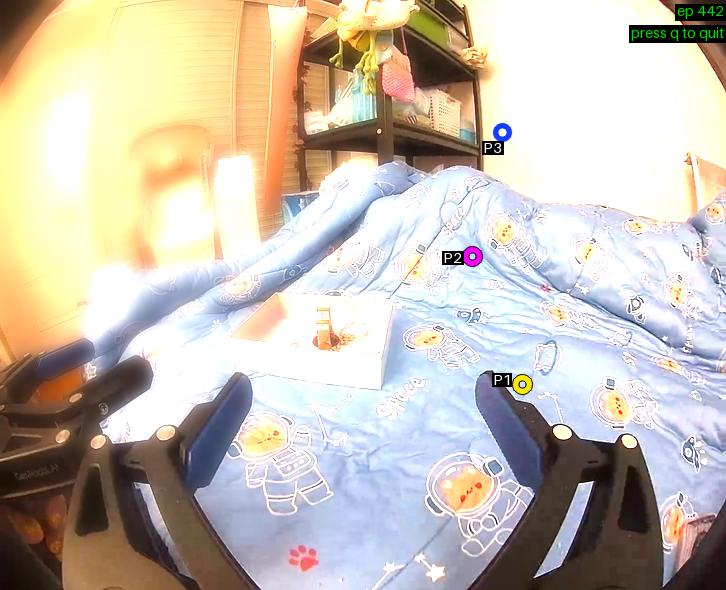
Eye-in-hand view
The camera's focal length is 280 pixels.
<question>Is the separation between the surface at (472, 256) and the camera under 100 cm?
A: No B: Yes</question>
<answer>B</answer>
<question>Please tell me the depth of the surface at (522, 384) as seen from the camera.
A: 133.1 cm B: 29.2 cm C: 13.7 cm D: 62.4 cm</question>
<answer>B</answer>
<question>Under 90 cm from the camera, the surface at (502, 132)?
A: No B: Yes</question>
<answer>A</answer>
